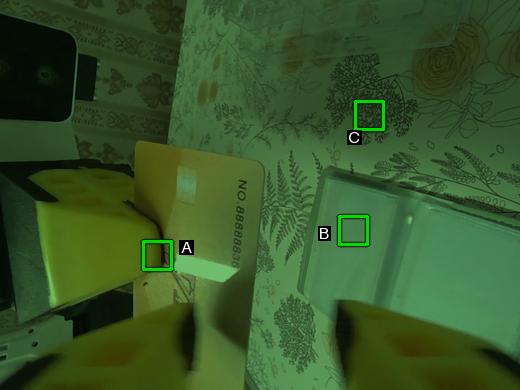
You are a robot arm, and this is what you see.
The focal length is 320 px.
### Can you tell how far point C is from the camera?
8.5 inches.

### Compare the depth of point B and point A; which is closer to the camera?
Point A.

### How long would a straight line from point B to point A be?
6.0 inches.

